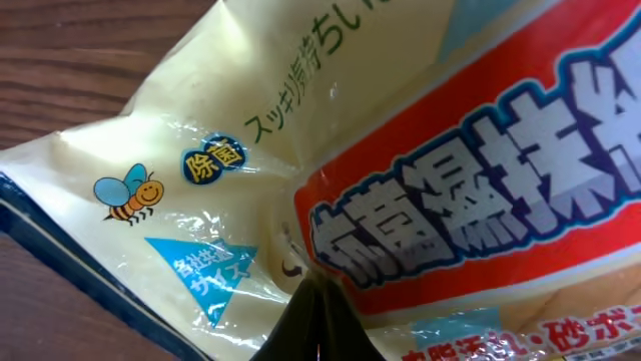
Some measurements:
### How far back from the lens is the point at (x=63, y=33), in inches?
Maybe 4.6 inches.

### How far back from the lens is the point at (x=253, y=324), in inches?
Maybe 4.9 inches.

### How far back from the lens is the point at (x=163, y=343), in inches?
Maybe 5.6 inches.

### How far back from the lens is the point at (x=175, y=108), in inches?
Maybe 4.3 inches.

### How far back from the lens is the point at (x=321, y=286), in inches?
Maybe 3.5 inches.

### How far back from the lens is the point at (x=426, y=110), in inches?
Maybe 3.3 inches.

